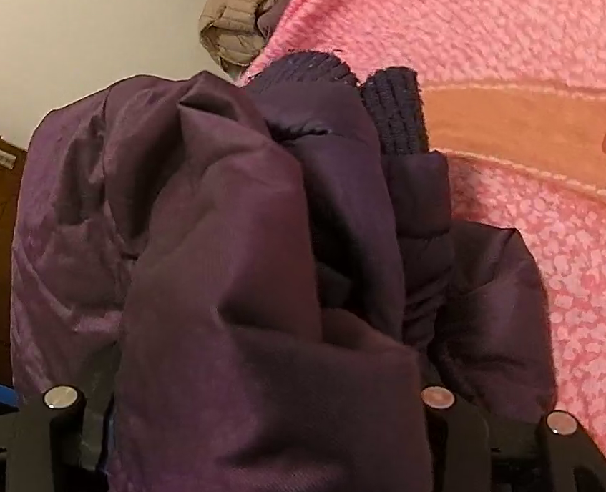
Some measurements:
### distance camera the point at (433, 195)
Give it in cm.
12.1 centimetres.

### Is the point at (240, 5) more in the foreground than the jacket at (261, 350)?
No.

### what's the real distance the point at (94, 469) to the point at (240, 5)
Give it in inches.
57.6 inches.

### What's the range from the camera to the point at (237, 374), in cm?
6.5 centimetres.

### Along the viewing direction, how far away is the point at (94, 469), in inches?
2.6 inches.

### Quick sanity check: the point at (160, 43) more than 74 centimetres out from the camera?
Yes.

